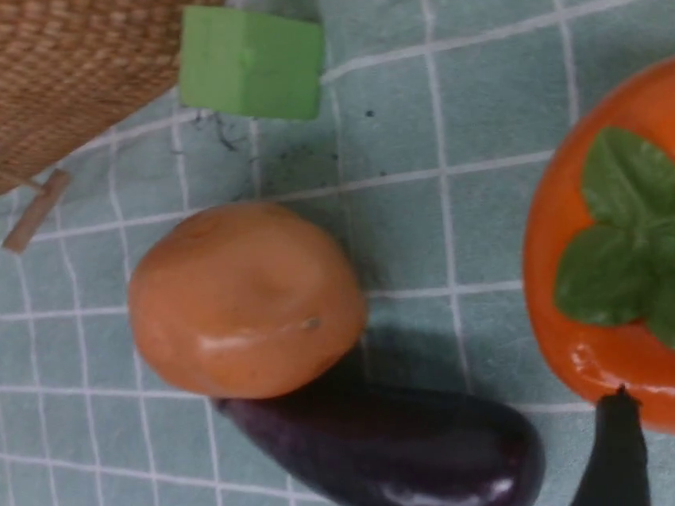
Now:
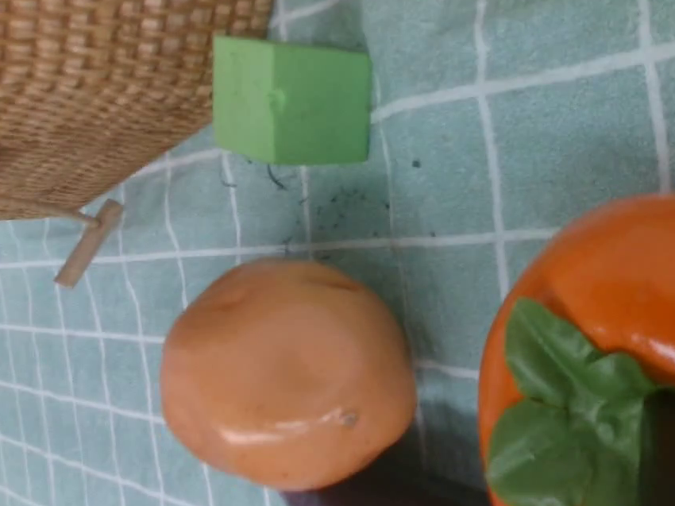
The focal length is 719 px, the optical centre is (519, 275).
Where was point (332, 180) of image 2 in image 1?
[281, 139]
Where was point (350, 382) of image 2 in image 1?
[313, 292]
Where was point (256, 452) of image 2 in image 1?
[229, 352]
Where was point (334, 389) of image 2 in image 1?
[299, 297]
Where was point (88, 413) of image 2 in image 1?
[14, 397]
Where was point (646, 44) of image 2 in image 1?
[559, 7]
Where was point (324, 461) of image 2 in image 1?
[290, 361]
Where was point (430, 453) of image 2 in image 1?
[372, 374]
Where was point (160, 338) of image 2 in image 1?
[99, 309]
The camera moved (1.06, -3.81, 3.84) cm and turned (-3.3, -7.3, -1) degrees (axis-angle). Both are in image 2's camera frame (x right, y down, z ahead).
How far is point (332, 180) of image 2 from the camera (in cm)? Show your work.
In image 1: (281, 139)
Lens distortion: small
Corrected for the turn = (281, 139) rotated by (3.3, 7.3, 1) degrees = (379, 97)
Shift in y = 97 − 180 = -83 px
Pixels from centre = 97 − 275 = -178 px
Depth = (focal length × move down − pixels from centre × move ahead) / shift = (719 × (-3.81) − (-178) × 3.84) / (-83) = (-2739.39 − (-683.52)) / (-83) = -2055.87 / (-83) = 24.8 cm
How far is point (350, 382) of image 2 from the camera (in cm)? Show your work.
In image 1: (313, 292)
Lens distortion: small
Corrected for the turn = (313, 292) rotated by (3.3, 7.3, 1) degrees = (409, 248)
Shift in y = 248 − 382 = -134 px
Pixels from centre = 248 − 275 = -27 px
Depth = (focal length × move down − pixels from centre × move ahead) / shift = (719 × (-3.81) − (-27) × 3.84) / (-134) = (-2739.39 − (-103.68)) / (-134) = -2635.71 / (-134) = 19.7 cm
